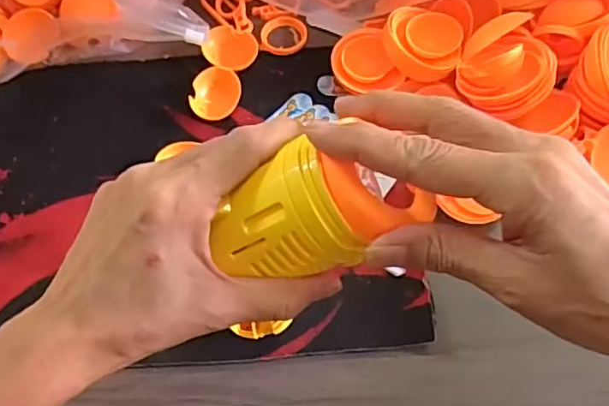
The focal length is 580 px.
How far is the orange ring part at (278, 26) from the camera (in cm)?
44.8
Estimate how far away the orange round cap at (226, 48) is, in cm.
43.9
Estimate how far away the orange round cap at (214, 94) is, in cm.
42.6
